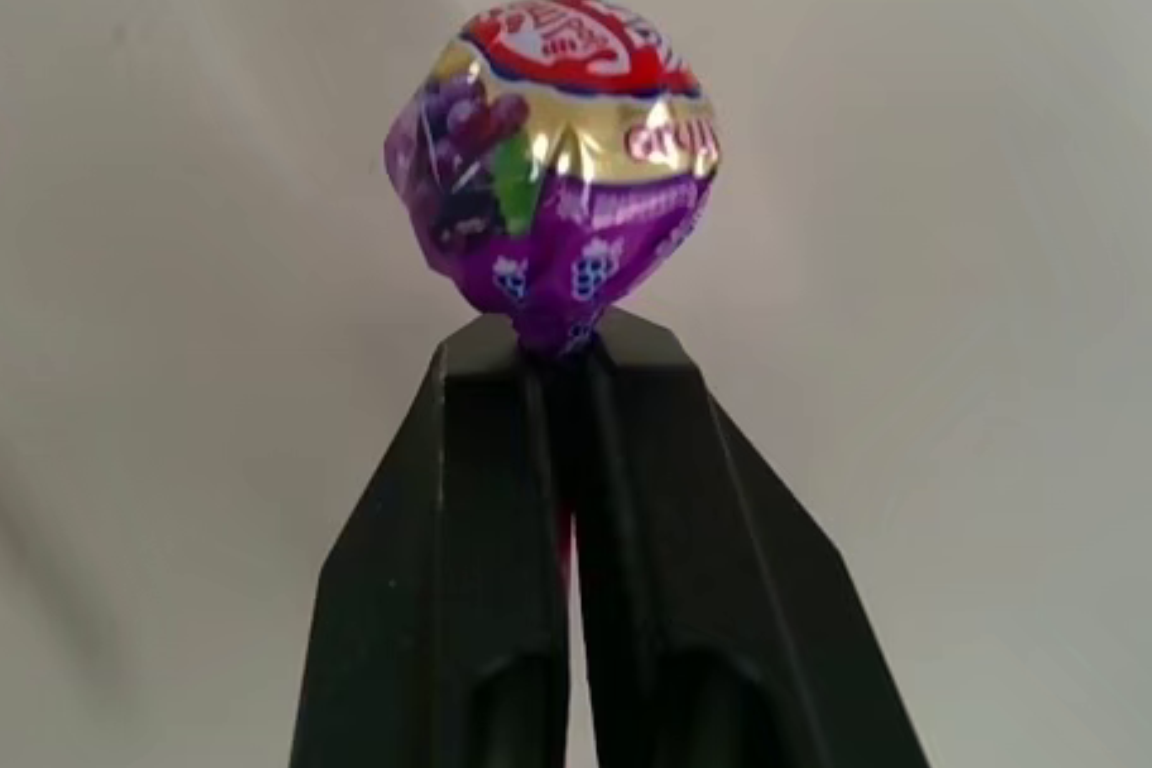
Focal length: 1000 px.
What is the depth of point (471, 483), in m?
0.07
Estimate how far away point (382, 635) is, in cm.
6.2
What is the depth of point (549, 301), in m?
0.08
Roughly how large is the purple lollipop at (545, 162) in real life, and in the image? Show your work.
Physical size: about 2.8 cm
Edges: (439, 272), (665, 40)
Size in the image = sqrt((665 - 439)^2 + (272 - 40)^2) = 324 px
